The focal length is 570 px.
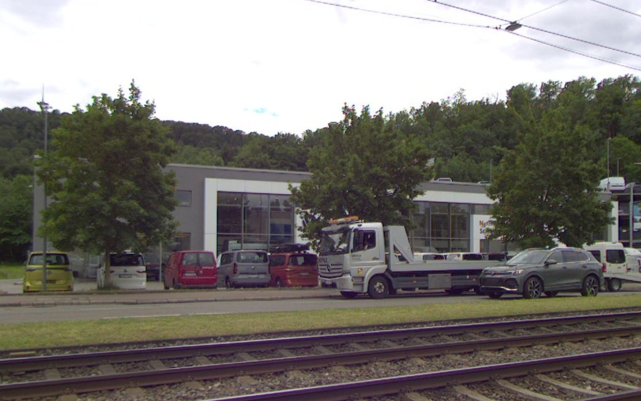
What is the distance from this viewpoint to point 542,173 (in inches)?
1184

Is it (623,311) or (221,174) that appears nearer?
(623,311)

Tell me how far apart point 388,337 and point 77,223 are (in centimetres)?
1409

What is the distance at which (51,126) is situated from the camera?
2053 cm

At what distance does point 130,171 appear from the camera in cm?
2076

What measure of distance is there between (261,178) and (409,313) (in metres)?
27.6

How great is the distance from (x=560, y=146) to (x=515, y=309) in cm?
2003

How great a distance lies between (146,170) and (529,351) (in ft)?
52.8

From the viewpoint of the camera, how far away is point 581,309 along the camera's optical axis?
41.4 ft

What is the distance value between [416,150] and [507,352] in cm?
1823

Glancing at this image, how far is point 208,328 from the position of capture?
8.89 metres

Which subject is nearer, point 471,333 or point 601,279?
point 471,333

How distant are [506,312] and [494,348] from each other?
449cm

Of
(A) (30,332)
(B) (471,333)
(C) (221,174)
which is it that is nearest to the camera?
(A) (30,332)

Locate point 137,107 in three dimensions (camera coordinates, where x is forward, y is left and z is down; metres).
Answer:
(21.56, 6.92, -3.36)

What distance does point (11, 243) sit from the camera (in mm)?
76778

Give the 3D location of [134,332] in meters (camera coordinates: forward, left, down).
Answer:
(8.36, 2.79, 1.90)

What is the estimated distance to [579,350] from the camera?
764 centimetres

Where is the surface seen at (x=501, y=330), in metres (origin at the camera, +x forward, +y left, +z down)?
(9.13, -2.85, 1.98)

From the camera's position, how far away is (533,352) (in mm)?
7191

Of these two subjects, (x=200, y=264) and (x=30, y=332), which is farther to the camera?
(x=200, y=264)

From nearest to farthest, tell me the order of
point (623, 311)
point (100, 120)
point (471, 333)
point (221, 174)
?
1. point (471, 333)
2. point (623, 311)
3. point (100, 120)
4. point (221, 174)

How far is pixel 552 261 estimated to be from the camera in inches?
751
